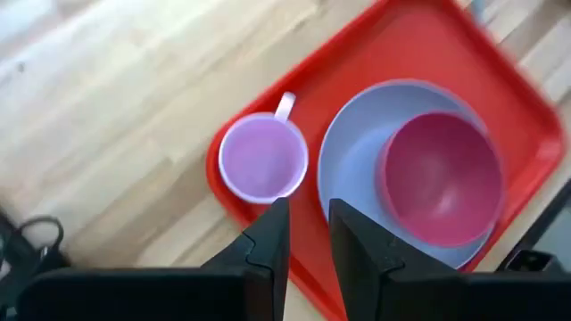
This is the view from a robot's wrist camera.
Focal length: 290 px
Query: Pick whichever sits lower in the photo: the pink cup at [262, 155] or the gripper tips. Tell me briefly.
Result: In the photo, the gripper tips appear lower than the pink cup at [262, 155].
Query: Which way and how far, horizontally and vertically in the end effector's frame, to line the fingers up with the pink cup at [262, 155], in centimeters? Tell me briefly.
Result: Move 3.7 centimeters left and 4.1 centimeters down.
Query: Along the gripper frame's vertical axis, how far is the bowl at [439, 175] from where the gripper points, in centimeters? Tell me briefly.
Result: It's 8.8 centimeters down in the gripper's frame.
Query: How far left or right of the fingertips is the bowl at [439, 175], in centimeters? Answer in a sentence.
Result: The side-to-side move that centers the gripper on the bowl at [439, 175] is 18.8 centimeters right.
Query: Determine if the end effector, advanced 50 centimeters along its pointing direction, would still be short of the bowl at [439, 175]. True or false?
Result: False
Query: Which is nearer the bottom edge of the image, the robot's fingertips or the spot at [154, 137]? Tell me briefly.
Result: The robot's fingertips are closer to the bottom edge than the spot at [154, 137].
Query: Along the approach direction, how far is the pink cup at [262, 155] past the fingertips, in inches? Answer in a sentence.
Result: Projected onto the approach axis, the distance from the fingertips to the pink cup at [262, 155] comes to 7.5 inches.
